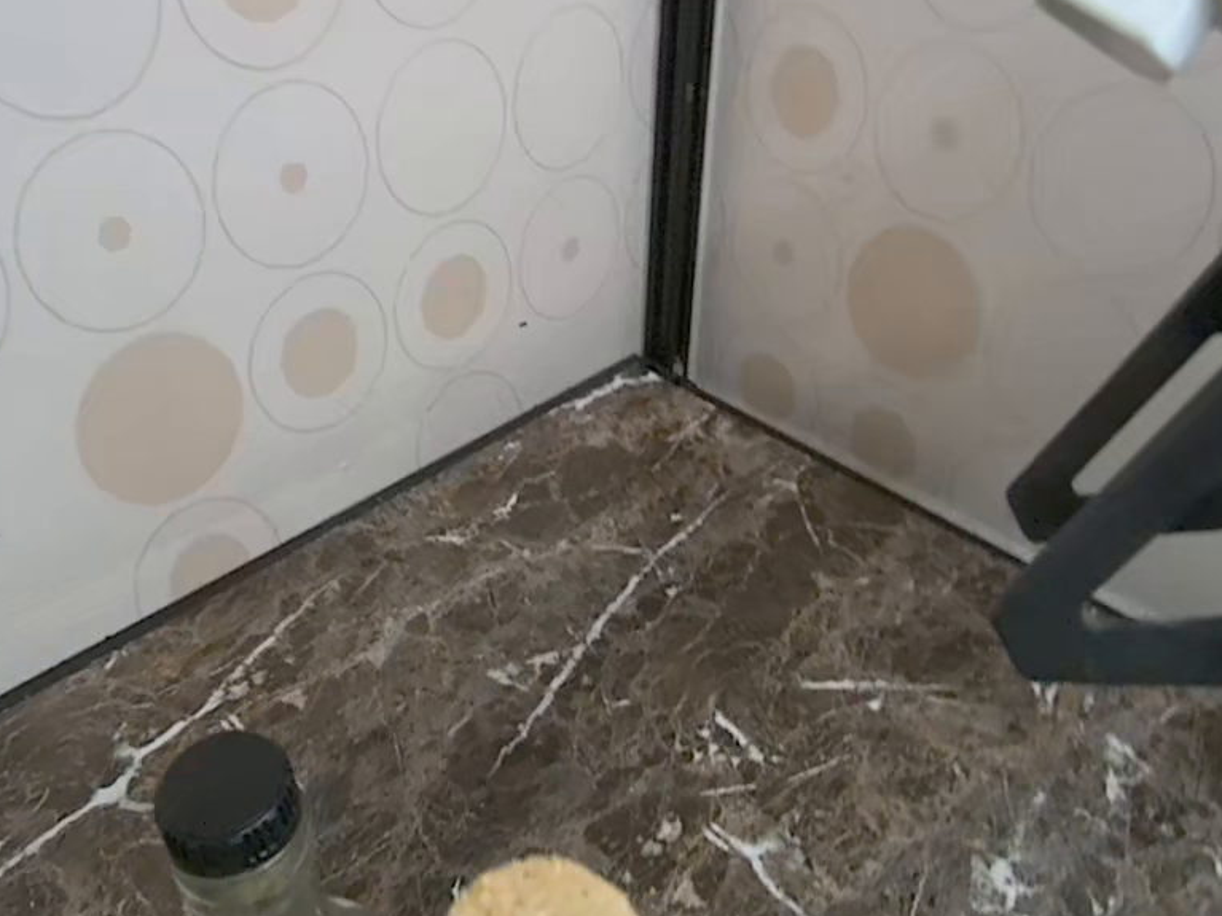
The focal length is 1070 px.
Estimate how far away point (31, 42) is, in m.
0.514
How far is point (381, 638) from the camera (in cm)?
64.3
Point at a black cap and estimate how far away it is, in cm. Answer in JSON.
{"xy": [230, 784], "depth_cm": 22.6}
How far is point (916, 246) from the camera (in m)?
0.734
